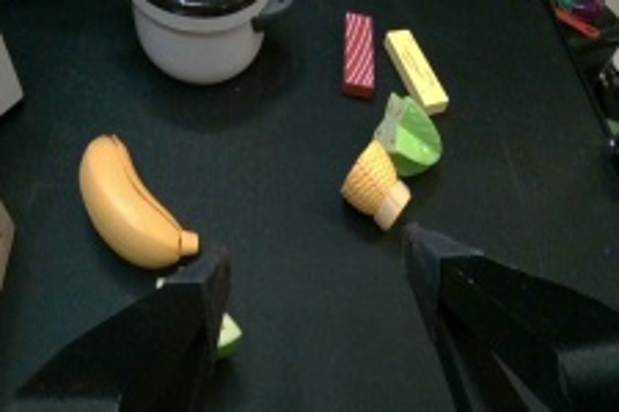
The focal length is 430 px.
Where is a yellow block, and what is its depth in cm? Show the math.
Location: (414, 72)
Edge pixels: (403, 78), (427, 65)
Size in pixels = √((427 - 403)² + (78 - 65)²) = 27 px
Real size ≈ 2.5 cm
Distance from the camera = focal length × real size / size in pixels = 430 × 2.5 / 27 = 39.8 cm
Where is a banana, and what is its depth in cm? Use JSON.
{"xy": [136, 204], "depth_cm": 25.5}
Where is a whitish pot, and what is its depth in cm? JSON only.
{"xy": [202, 23], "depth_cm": 30.2}
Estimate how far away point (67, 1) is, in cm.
36.6
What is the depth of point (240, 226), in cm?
29.3
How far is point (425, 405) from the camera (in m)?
0.257
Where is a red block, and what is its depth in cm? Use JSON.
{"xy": [356, 56], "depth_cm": 37.6}
